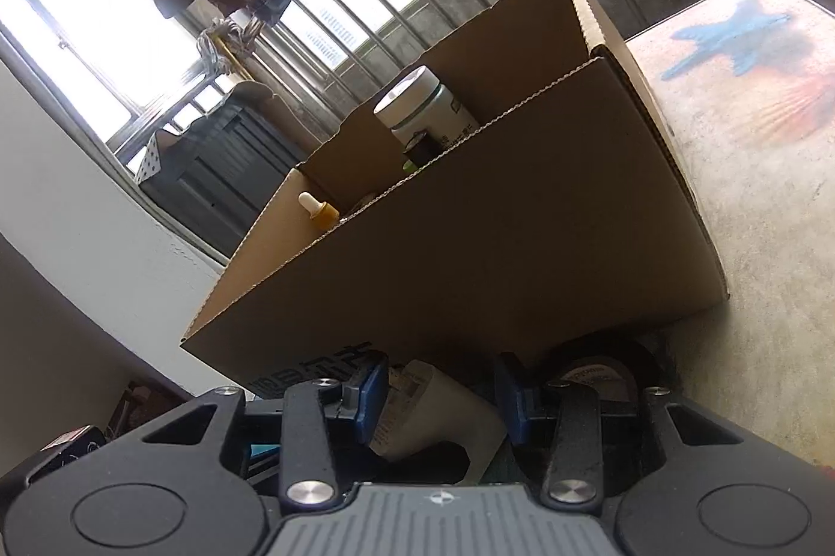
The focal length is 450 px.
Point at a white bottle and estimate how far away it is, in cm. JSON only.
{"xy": [417, 105], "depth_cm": 29.2}
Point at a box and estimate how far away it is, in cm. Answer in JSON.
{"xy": [557, 224], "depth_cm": 13.8}
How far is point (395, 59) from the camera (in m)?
1.753
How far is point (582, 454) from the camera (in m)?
0.066
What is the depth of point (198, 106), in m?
1.635
